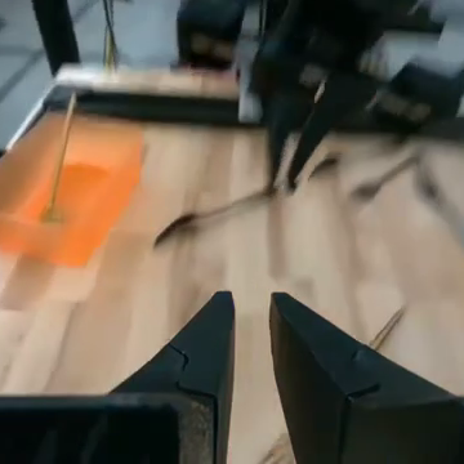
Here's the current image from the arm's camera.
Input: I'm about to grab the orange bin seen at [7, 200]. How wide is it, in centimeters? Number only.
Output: 14.9
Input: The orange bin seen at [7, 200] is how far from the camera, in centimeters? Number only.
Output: 45.3
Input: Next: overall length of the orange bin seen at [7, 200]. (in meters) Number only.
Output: 0.209
